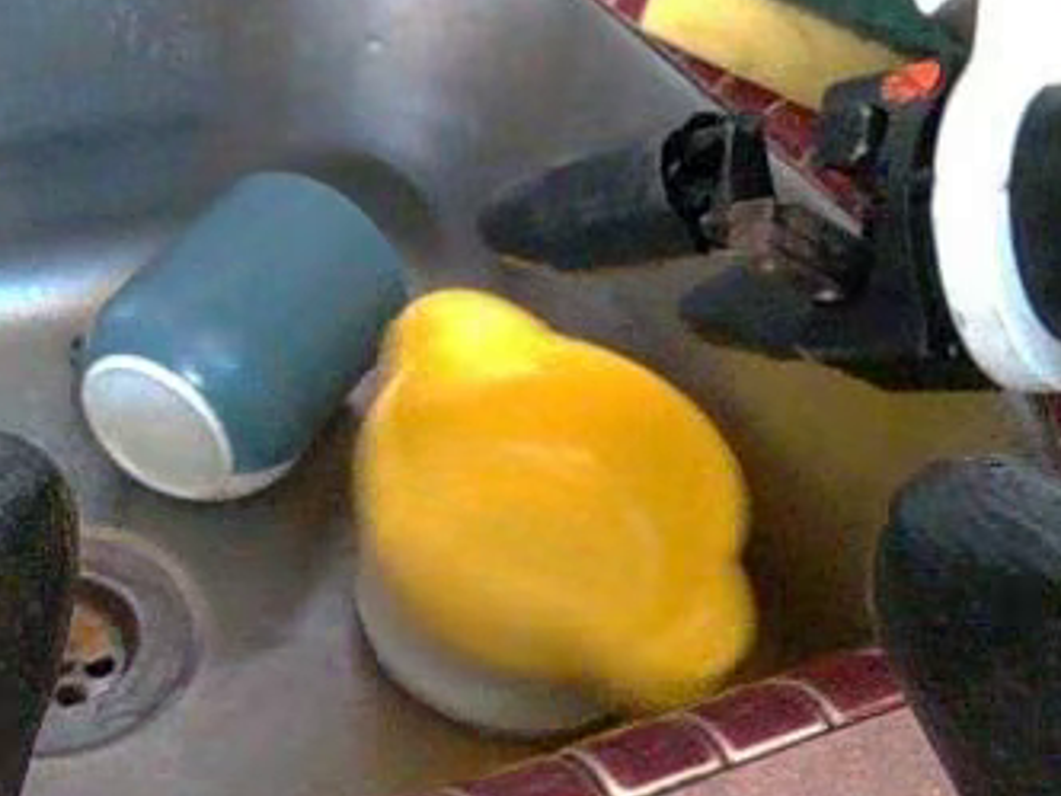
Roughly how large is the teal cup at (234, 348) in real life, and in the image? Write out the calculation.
Physical size: about 11.5 cm
Endpoints: (119, 464), (365, 217)
Size in the image = sqrt((365 - 119)^2 + (464 - 217)^2) = 349 px
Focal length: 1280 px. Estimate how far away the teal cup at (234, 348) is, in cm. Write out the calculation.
Depth = focal length * physical size / size in the image = 1280 * 11.5 / 349 = 42.2 cm
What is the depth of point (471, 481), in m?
0.37
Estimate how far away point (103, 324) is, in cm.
39.8
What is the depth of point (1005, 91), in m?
0.22
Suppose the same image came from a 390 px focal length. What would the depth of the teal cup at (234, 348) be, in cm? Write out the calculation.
Depth = focal length * physical size / size in the image = 390 * 11.5 / 349 = 12.9 cm
